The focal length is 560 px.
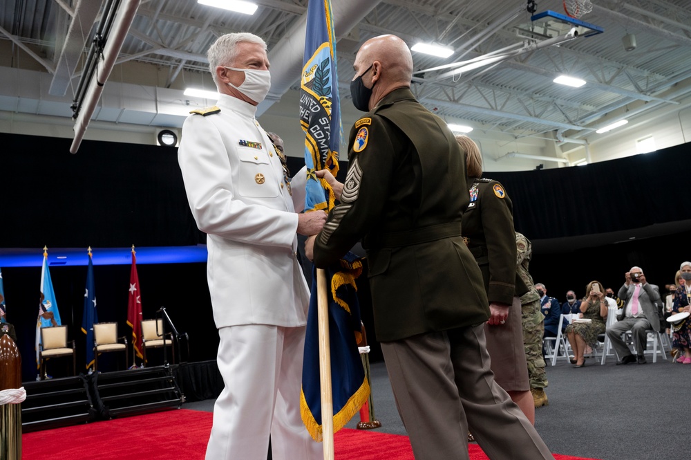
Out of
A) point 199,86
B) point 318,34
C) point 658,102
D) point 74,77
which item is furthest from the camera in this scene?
point 658,102

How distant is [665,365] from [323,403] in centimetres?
630

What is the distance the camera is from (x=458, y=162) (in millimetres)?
1624

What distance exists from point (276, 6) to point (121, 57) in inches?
114

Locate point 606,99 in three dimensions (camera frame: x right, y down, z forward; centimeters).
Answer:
(661, -329, 1429)

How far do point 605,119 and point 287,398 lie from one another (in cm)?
1535

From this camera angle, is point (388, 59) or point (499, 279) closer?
point (388, 59)

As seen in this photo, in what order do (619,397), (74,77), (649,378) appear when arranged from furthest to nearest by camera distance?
(74,77) → (649,378) → (619,397)

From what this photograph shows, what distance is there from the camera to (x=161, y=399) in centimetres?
784

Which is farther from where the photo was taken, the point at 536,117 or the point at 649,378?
the point at 536,117

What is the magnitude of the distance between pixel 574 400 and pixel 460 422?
3554mm

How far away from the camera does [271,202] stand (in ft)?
5.77

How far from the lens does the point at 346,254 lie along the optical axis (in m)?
1.70

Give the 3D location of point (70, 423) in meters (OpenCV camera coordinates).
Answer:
(-3.27, 2.30, 6.71)

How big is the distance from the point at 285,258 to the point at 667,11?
1149cm

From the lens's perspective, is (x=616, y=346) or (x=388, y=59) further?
(x=616, y=346)

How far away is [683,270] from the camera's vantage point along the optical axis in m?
6.93

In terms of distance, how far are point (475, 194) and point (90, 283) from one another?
7589 mm

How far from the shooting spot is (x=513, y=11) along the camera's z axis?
9.15 m

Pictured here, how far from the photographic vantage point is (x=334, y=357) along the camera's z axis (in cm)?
173

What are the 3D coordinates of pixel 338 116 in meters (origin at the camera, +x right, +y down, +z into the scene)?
(-0.03, -0.41, 2.02)

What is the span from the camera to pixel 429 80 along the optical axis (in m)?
10.2

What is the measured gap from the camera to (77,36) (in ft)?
24.3
